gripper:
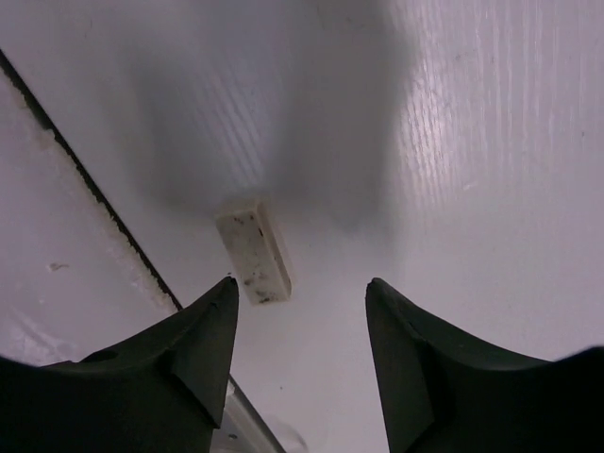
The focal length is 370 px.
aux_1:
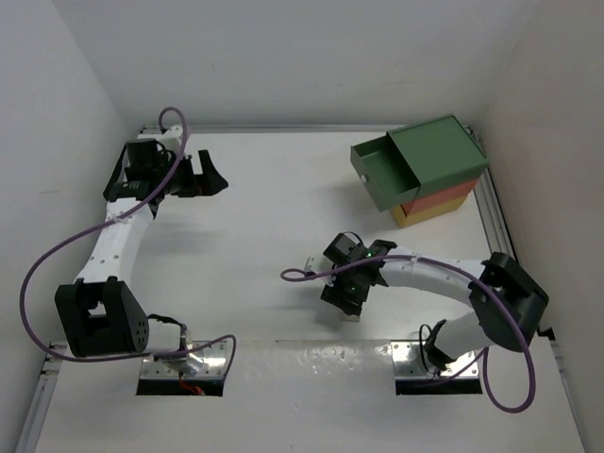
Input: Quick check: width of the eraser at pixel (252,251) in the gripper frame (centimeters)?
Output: 2.4 centimeters
